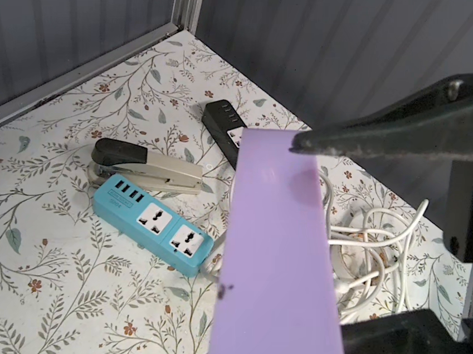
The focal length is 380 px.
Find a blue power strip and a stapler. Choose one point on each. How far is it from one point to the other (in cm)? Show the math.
Blue power strip: pixel (124, 205), depth ≈ 47.4 cm
Stapler: pixel (150, 171), depth ≈ 50.8 cm
Difference in the image plane ≈ 4.8 cm
Depth difference = 50.8 − 47.4 = 3.4 cm
Distance = √(difference in the image plane² + depth difference²) = √(4.8² + 3.4²) = 5.9 cm
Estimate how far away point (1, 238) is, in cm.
43.1
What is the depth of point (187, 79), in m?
0.677
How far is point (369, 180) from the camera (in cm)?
71.7
